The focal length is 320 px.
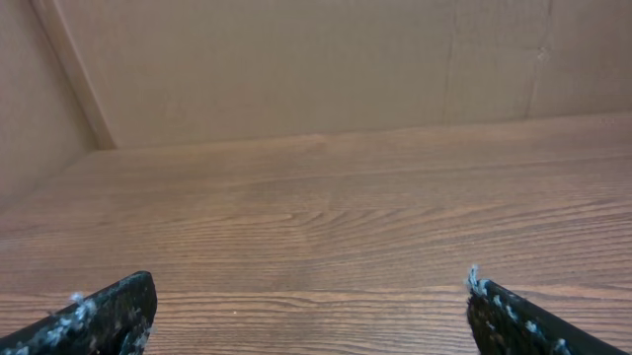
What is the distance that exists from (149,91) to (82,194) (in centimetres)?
22.4

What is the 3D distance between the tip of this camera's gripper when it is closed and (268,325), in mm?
208

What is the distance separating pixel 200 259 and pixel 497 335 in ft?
1.082

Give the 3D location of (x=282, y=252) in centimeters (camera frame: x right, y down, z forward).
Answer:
(-3.7, 8.2, 35.1)

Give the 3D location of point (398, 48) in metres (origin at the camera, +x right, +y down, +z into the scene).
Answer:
(0.138, -0.220, 0.542)

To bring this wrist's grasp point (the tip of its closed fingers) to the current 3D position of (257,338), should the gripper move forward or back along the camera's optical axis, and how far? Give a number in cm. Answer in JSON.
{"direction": "forward", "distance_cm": 17.1}

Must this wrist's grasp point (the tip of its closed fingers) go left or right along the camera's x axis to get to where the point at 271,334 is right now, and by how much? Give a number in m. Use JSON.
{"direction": "left", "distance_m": 0.038}

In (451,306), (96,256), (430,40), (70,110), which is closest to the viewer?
(451,306)

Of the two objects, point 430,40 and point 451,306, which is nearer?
point 451,306

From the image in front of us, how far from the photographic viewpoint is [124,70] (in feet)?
1.959

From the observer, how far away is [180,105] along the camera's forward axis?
622 mm

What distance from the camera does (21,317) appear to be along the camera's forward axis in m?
0.315

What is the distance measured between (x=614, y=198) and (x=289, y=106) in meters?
0.488

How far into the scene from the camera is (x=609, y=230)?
324 mm

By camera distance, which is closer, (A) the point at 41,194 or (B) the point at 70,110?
(A) the point at 41,194

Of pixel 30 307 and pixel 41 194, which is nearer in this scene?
pixel 30 307

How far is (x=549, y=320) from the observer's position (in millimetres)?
67

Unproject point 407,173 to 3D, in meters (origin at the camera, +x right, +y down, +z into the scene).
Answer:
(0.131, -0.007, 0.465)

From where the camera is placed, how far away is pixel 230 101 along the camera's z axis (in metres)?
0.611

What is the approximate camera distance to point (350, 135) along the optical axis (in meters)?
0.604

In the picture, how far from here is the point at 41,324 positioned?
0.202ft

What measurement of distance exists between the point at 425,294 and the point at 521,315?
230 millimetres

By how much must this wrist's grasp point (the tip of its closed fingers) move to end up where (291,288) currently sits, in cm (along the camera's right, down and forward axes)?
(-2.3, 7.2, 21.3)

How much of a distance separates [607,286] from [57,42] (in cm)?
86.0

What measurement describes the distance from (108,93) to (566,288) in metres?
0.761

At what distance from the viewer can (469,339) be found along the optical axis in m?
0.245

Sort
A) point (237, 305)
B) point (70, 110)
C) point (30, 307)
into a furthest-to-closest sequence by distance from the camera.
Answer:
point (70, 110)
point (30, 307)
point (237, 305)
